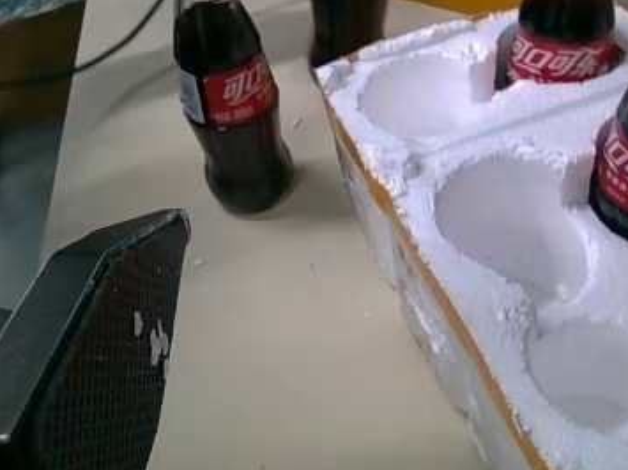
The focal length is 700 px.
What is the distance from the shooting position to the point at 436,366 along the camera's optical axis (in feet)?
1.069

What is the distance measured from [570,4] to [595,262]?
5.04 inches

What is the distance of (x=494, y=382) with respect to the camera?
0.786ft

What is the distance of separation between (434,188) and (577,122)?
79 mm

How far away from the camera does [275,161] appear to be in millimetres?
427

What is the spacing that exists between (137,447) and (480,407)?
21.6cm

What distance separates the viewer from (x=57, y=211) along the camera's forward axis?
1.570 feet

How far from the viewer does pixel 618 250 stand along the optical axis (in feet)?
0.976

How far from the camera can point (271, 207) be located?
0.449 m

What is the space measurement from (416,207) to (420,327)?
65mm

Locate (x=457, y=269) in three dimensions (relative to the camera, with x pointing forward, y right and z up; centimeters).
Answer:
(26.8, 5.5, -1.3)

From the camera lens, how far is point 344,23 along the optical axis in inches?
17.59

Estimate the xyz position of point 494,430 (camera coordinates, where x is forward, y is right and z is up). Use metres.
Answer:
(0.264, 0.067, -0.073)

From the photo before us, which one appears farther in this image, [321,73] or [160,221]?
[321,73]

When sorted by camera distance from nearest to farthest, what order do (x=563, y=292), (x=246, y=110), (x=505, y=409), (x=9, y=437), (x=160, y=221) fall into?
(x=9, y=437) → (x=160, y=221) → (x=505, y=409) → (x=563, y=292) → (x=246, y=110)

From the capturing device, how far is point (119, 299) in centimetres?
7.5

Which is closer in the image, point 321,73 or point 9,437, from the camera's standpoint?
point 9,437

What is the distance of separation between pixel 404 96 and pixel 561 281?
0.126 metres

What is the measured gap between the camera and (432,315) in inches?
11.72

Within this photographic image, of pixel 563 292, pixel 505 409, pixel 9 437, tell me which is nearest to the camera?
pixel 9 437

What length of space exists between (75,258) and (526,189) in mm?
276

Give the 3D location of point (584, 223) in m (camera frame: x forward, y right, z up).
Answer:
(0.309, 0.121, 0.005)

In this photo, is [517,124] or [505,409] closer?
[505,409]
